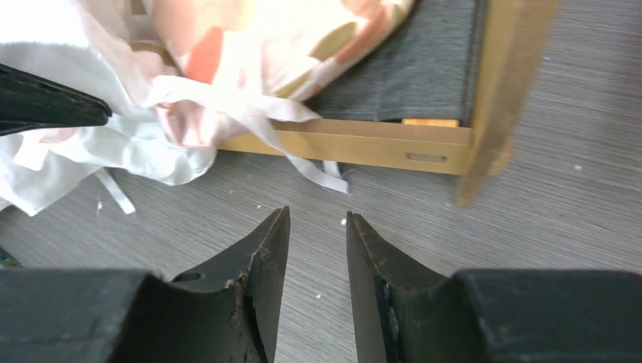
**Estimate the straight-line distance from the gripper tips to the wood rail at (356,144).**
0.062 meters

